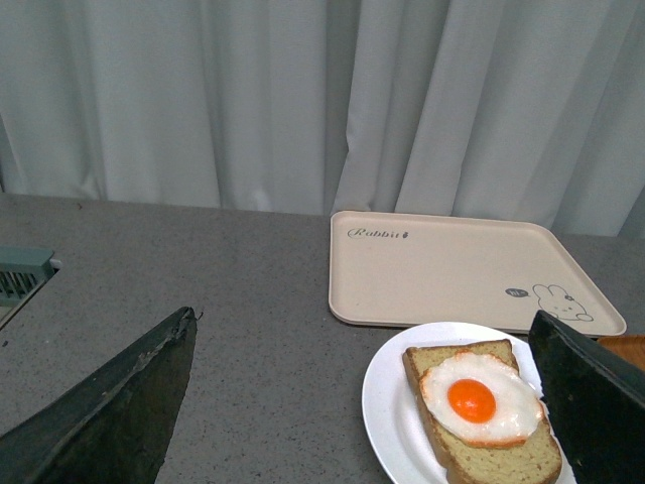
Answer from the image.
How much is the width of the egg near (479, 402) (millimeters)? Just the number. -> 94
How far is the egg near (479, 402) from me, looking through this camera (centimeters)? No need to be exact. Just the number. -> 35
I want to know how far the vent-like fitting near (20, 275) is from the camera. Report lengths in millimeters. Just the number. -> 533
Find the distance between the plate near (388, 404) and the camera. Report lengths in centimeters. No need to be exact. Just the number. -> 37
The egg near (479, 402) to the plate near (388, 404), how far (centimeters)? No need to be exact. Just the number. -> 8
